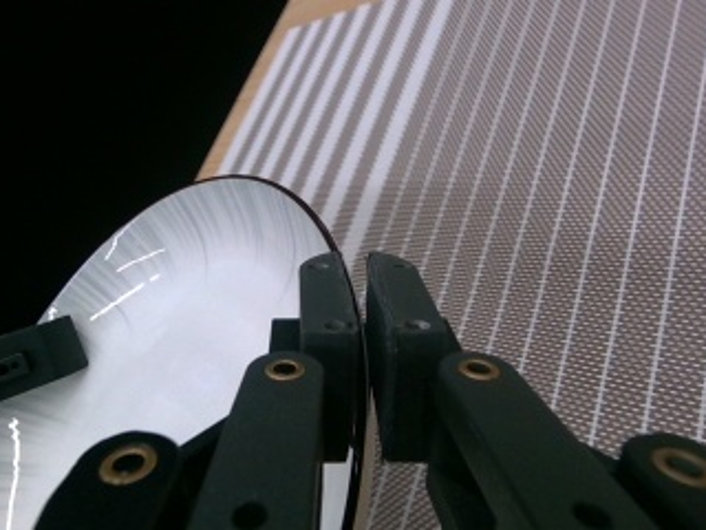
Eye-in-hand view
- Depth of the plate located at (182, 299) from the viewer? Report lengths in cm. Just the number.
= 18.5
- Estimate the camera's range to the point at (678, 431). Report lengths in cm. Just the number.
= 14.6
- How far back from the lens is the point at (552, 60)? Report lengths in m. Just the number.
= 0.232
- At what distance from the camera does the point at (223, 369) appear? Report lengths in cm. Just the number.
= 16.3
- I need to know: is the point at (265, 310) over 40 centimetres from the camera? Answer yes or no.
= No.
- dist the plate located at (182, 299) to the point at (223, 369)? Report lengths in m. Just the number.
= 0.039
